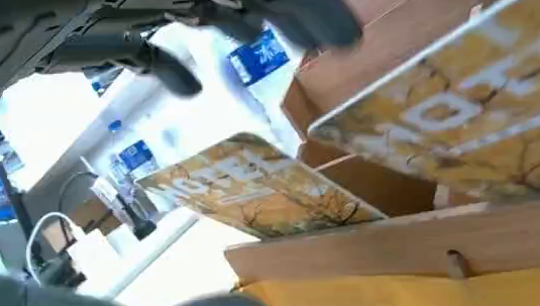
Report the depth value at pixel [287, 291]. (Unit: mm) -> Roughly 138 millimeters.
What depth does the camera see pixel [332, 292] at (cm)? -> About 12.4 centimeters.
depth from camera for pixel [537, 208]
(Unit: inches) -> It's roughly 3.0 inches from the lens.
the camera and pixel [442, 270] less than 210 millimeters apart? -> yep
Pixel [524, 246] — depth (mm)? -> Roughly 81 millimeters from the viewpoint.
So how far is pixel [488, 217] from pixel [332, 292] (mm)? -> I'd say 55 millimeters.
